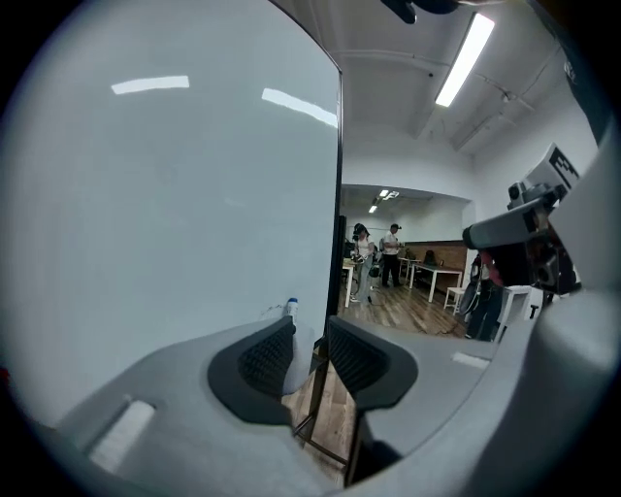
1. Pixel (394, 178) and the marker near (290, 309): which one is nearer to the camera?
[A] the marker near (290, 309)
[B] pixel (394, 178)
[A] the marker near (290, 309)
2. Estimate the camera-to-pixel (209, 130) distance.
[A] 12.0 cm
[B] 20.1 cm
[A] 12.0 cm
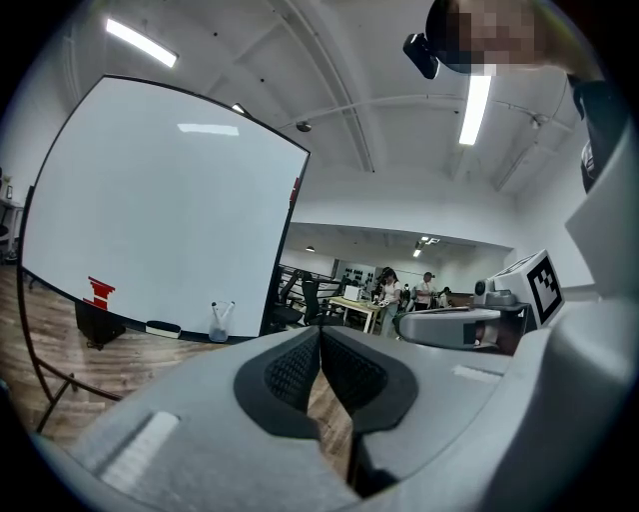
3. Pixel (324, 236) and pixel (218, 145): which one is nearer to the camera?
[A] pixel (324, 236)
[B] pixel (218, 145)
[B] pixel (218, 145)
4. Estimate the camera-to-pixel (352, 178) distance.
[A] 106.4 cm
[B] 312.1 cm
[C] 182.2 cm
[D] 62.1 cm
[B] 312.1 cm
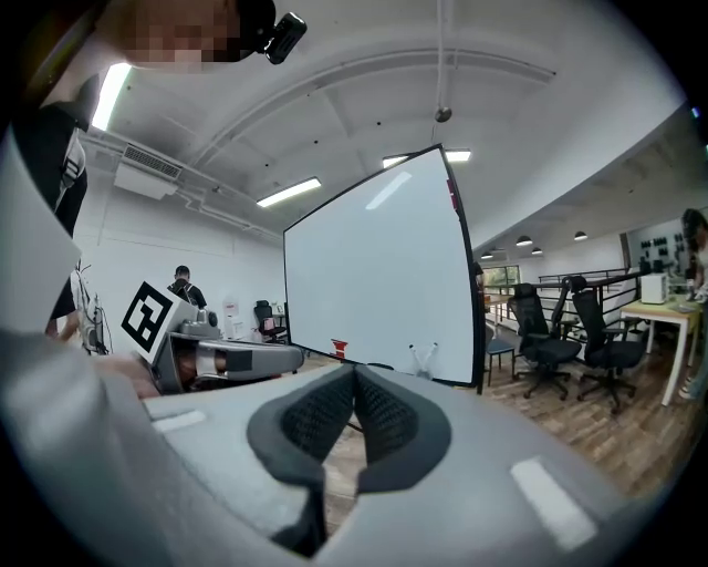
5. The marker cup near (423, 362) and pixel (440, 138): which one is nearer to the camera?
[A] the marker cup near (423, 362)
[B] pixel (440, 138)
[A] the marker cup near (423, 362)
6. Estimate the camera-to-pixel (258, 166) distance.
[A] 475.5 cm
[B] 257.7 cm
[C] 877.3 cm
[B] 257.7 cm
